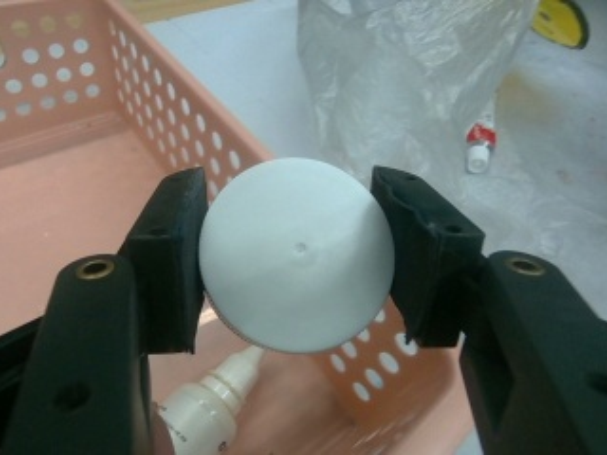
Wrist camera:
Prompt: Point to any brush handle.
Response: The camera can't see the brush handle from here.

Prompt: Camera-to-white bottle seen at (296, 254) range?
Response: 7.6 centimetres.

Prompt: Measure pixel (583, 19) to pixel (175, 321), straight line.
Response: 39.4 centimetres.

